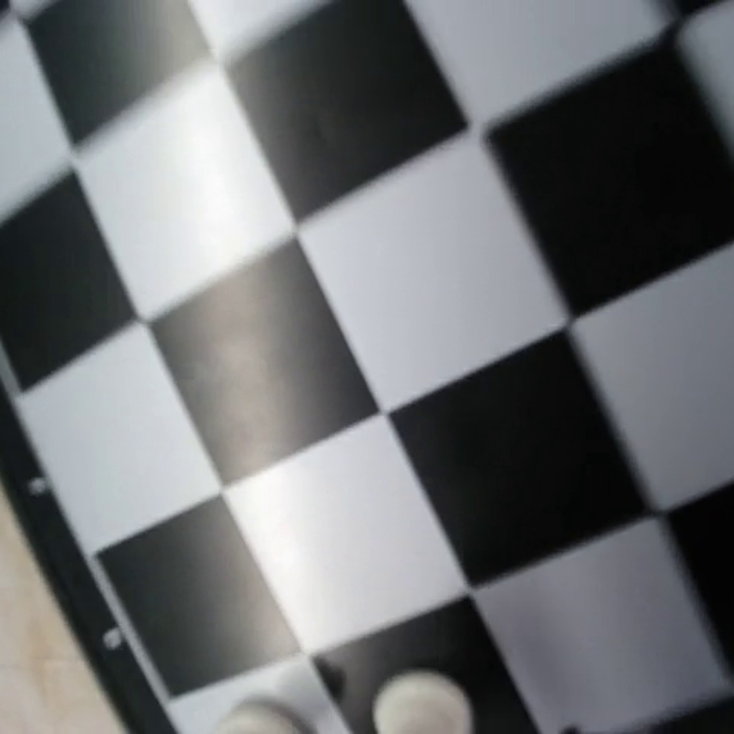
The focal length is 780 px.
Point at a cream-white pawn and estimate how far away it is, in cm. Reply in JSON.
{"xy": [419, 702], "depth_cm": 12.0}
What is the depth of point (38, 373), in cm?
13.3
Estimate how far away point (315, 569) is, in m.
0.13
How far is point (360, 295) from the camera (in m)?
0.12
